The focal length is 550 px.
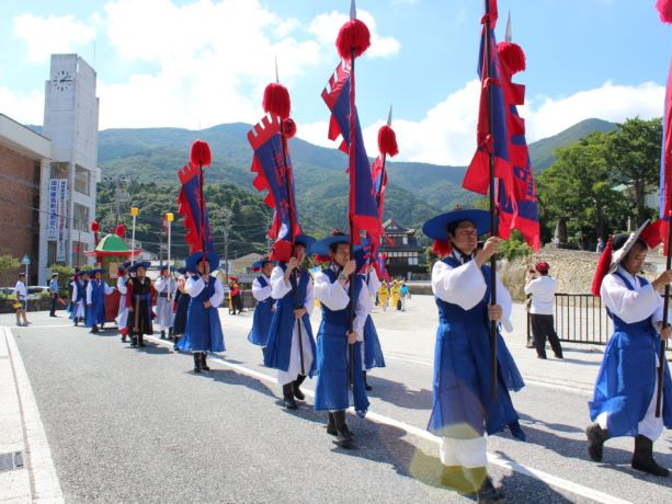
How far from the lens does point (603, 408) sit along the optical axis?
4.01 metres

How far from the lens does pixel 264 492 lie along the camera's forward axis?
361 cm

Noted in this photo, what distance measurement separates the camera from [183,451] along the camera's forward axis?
4.49m

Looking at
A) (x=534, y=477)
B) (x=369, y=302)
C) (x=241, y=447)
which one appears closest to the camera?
(x=534, y=477)

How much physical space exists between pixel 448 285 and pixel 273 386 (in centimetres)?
449

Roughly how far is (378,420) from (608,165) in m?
37.6

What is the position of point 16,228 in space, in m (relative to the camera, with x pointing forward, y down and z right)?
(43.38, -1.85, -25.08)

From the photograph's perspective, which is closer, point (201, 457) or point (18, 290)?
point (201, 457)

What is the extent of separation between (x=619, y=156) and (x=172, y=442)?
3944cm

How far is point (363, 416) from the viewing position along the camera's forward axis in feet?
16.0

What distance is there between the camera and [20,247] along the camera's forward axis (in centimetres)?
4375

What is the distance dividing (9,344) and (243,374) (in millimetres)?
7180

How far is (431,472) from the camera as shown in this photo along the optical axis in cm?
397

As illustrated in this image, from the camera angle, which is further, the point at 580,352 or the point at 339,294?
the point at 580,352

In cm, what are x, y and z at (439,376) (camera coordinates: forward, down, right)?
(366, 84, 69)

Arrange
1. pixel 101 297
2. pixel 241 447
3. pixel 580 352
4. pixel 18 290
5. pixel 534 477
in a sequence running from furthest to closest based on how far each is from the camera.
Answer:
pixel 18 290 → pixel 101 297 → pixel 580 352 → pixel 241 447 → pixel 534 477

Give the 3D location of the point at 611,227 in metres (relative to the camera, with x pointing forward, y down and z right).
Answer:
(39.60, -1.81, 20.14)

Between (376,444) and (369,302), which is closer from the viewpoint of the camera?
(376,444)

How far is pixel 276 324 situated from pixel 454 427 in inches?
124

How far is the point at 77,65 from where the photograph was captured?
46162 millimetres

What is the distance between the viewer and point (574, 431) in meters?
5.00

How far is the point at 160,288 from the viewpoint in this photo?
1341cm

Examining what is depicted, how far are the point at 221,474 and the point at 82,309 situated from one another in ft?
53.2
